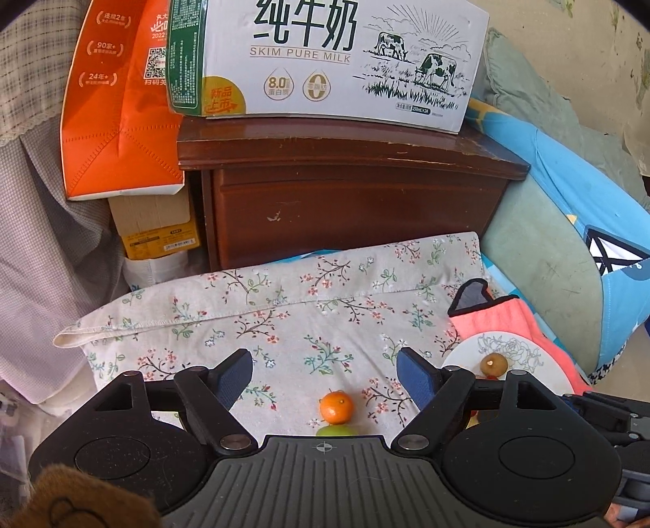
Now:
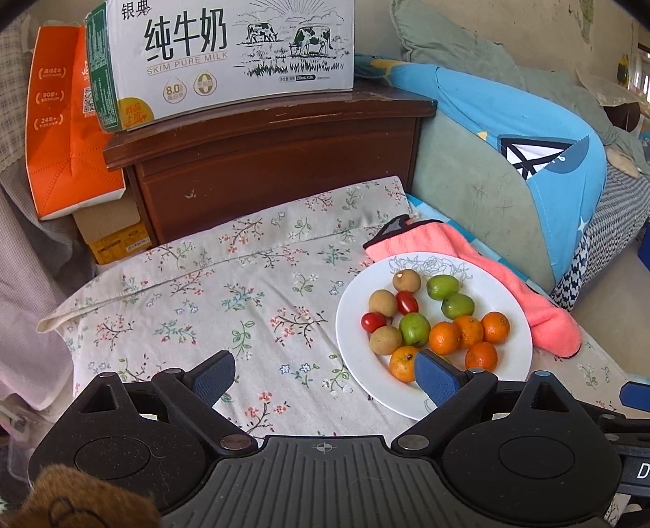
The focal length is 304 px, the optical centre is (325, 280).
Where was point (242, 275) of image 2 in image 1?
[324, 326]
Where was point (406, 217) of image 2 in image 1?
[484, 283]
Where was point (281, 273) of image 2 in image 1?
[368, 333]
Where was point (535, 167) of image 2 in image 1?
[613, 266]
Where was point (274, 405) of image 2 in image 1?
hidden
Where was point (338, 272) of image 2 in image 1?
[425, 340]
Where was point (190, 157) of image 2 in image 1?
[287, 175]
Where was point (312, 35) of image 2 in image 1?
[439, 65]
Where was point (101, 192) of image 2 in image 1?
[152, 182]
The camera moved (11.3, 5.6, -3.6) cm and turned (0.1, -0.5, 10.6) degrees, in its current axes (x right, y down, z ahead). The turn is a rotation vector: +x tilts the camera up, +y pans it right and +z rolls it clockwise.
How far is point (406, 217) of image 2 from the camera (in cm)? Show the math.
In image 1: (484, 283)
Lens distortion: too large to triangulate
Depth ~ 42.8 cm
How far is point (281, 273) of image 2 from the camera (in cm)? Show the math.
In image 1: (368, 333)
Lens distortion: small
With the camera's turn undone = (368, 333) rotated by (-0.1, 0.5, -10.6) degrees = (380, 325)
Disparity in x = 380 - 281 = 99 px
Pixels from centre = 380 - 325 = 55 px
Depth = (focal length * move right - pixels from centre * move ahead) / disparity = (304 * 11.3 - 55 * (-3.6)) / 99 = (3435.2 - (-198)) / 99 = 3633.2 / 99 = 36.7 cm
